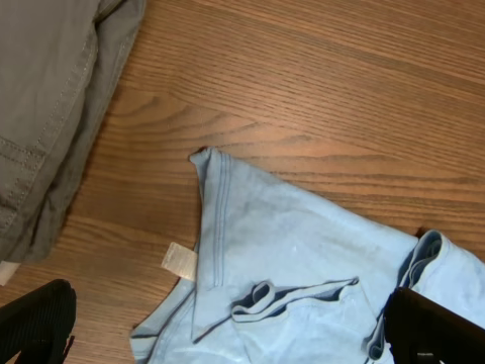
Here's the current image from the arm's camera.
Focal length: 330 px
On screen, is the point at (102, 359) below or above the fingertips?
below

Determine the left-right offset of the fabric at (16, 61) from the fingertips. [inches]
left 5.1 in

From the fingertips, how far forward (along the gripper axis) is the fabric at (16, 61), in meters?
0.138 m

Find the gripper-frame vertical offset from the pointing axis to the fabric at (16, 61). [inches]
up 2.0 in

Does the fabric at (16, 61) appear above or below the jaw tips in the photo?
above

